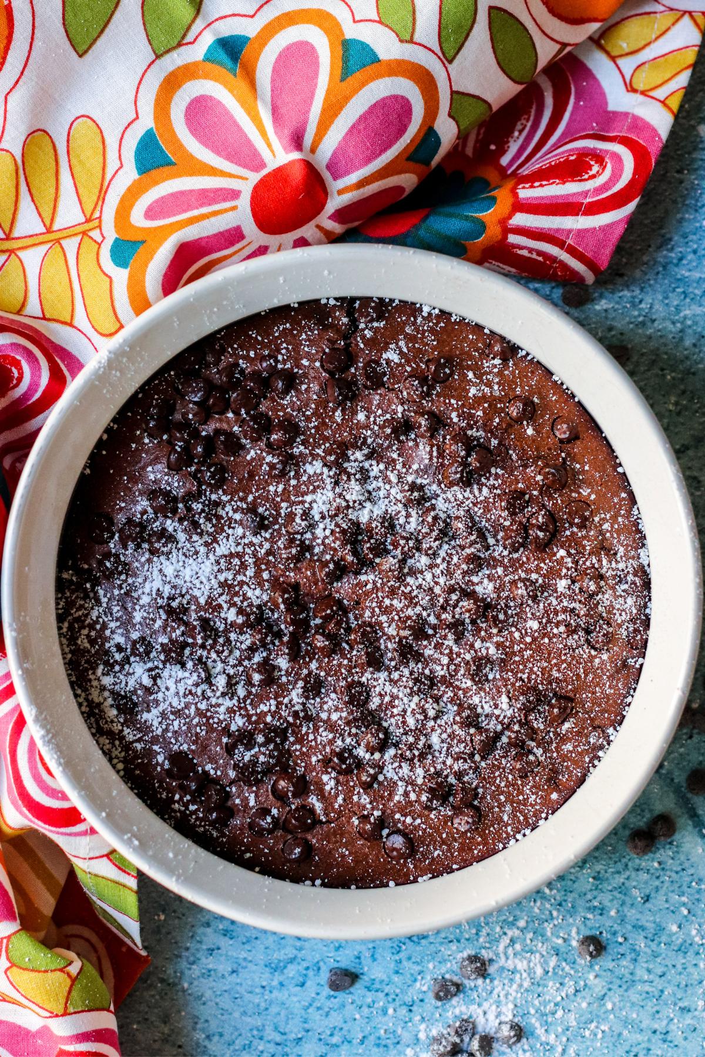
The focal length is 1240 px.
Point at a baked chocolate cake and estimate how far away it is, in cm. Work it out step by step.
Location: (353, 591)
Opposite edges: (61, 561), (645, 625)
Span in the image = √((645 - 61)² + (625 - 561)²) = 587 px
Real span ≈ 19.5 cm
Depth = focal length · real span / span in the image = 1240 · 19.5 / 587 = 41.2 cm
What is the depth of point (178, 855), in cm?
41.5
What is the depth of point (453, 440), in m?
0.41
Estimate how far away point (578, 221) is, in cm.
42.5
